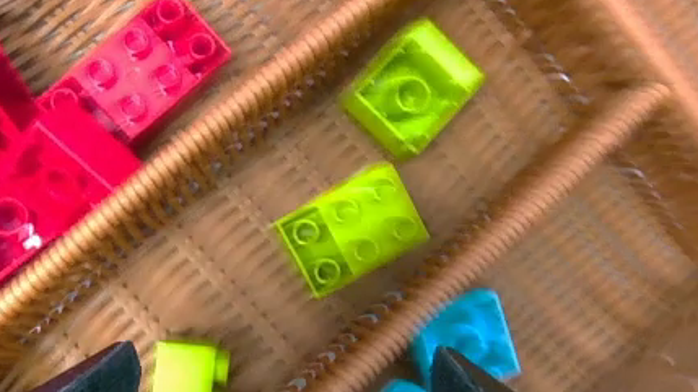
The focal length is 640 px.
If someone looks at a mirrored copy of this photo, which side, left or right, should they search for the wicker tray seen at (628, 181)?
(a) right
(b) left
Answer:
b
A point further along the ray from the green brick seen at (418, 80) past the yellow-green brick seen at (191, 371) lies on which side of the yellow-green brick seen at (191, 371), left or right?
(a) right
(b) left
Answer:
b
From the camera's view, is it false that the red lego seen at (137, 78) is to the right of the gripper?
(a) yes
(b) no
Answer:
a
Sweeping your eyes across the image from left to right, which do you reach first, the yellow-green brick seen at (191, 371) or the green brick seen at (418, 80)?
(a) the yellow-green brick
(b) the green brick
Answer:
a
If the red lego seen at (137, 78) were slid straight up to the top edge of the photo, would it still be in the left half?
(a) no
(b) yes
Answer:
b
